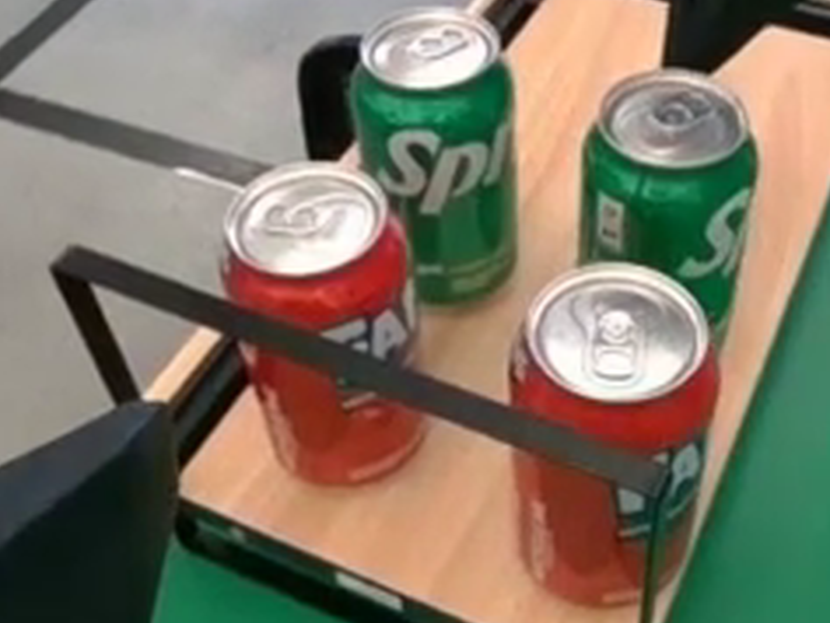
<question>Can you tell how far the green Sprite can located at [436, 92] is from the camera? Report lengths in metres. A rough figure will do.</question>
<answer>0.44 metres</answer>
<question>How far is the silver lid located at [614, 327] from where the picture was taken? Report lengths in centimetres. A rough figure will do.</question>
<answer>35 centimetres</answer>
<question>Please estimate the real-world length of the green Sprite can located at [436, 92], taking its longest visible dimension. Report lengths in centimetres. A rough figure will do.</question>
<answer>13 centimetres</answer>
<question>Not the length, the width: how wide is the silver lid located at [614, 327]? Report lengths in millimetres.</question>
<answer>56 millimetres</answer>
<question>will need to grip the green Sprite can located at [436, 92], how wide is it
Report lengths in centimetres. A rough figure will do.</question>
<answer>6 centimetres</answer>
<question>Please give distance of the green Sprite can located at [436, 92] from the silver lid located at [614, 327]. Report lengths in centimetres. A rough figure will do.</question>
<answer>13 centimetres</answer>
